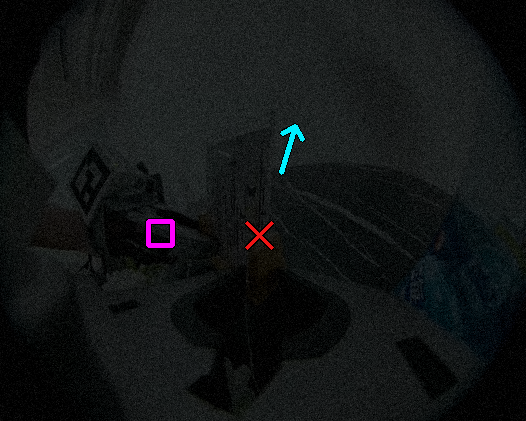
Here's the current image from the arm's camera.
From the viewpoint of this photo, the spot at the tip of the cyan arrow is 0.382 metres away.
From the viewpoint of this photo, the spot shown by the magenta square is 0.094 metres away.
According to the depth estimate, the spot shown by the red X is 0.103 metres from the camera.
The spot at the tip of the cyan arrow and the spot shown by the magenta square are 0.470 metres apart.
